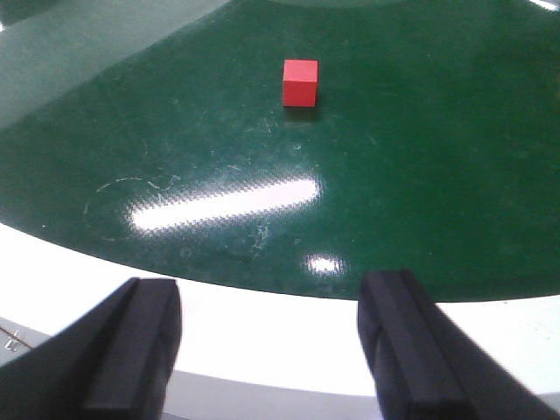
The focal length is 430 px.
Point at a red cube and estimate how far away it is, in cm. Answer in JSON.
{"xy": [300, 82], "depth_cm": 45.2}
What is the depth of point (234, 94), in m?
0.49
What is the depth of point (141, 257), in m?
0.36
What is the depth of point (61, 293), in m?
0.30
